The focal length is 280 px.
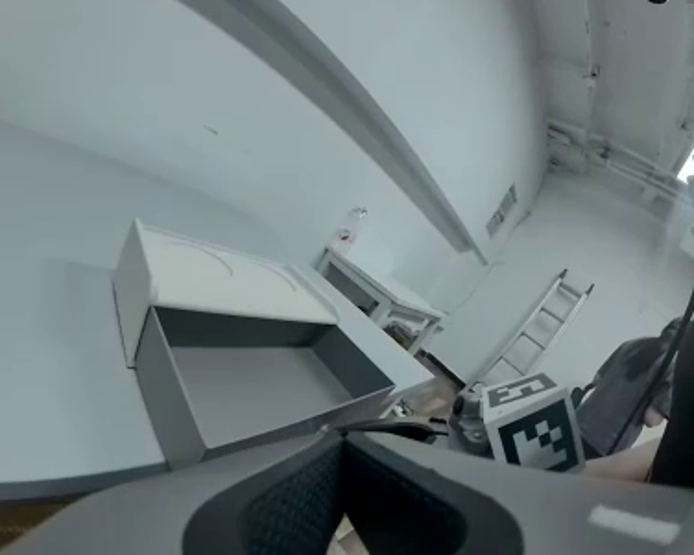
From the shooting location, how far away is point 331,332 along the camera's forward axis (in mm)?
366

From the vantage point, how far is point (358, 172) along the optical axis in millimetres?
1508

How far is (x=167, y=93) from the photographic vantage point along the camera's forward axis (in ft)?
2.58

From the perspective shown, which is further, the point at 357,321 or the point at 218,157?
the point at 218,157

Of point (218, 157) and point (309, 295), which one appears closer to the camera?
point (309, 295)

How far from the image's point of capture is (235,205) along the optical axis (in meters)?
1.17

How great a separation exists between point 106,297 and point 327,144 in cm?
126.2

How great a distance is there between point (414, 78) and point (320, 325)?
1.39 meters

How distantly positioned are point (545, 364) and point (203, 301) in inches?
133.74

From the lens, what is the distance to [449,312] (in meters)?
3.30

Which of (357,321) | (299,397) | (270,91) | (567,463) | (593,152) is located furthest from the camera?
(593,152)

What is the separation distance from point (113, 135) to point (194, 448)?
3.623ft

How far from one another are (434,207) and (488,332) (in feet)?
5.91

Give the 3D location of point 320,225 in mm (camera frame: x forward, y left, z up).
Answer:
(1535, 148, 288)

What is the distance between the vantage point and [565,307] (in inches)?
101.34

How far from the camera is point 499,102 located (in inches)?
66.68

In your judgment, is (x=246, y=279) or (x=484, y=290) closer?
(x=246, y=279)

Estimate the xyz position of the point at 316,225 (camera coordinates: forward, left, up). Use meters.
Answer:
(1.521, 0.167, 0.285)

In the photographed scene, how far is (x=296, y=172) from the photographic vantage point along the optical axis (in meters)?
1.28

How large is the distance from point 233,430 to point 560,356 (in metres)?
3.40

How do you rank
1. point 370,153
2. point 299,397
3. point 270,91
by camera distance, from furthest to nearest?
point 370,153
point 270,91
point 299,397

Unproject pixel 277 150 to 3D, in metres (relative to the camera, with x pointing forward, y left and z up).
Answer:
(1.169, 0.302, 0.565)

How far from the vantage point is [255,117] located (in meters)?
1.03
